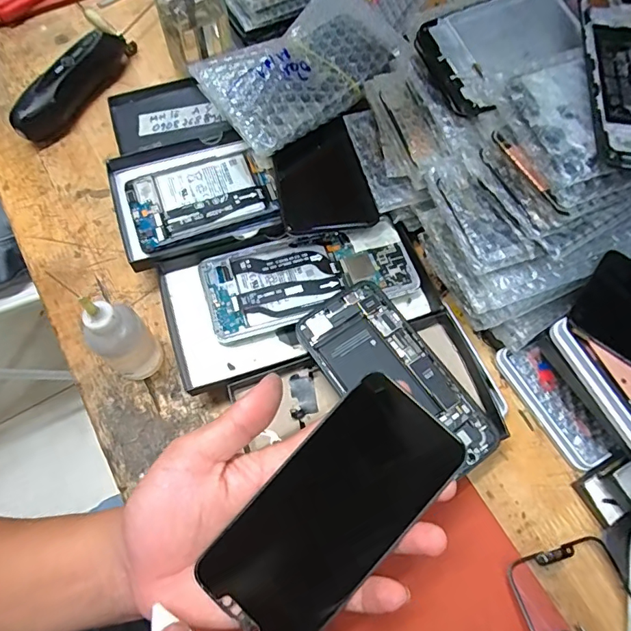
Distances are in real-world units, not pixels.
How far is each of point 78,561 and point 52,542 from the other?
0.076 feet

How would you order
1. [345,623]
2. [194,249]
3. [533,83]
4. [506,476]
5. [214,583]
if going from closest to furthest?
[214,583] < [533,83] < [345,623] < [506,476] < [194,249]

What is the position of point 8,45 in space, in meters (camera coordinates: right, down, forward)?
(-0.317, -0.279, 0.484)

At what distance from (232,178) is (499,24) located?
0.22 m

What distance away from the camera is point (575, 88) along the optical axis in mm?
257

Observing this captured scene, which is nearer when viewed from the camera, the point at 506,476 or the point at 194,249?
the point at 506,476

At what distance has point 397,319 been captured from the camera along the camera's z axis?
1.107 ft

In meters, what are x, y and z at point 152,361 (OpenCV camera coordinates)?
(-0.122, 0.035, 0.351)

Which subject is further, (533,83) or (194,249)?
(194,249)

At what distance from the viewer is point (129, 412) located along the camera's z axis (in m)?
0.35

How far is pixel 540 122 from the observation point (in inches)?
9.89

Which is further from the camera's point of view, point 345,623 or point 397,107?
point 397,107

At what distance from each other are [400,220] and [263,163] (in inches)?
4.77

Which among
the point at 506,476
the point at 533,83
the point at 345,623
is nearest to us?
the point at 533,83

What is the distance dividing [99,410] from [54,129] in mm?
273

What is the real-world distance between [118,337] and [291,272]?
0.435 ft

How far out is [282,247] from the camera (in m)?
0.37

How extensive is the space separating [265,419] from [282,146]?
0.22m

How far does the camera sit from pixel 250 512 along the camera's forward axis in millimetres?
243

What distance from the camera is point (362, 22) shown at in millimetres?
399

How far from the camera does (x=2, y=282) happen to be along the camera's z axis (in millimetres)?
656

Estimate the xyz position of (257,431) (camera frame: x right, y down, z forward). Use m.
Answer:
(-0.031, 0.063, 0.254)

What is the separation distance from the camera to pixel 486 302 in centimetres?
31.4
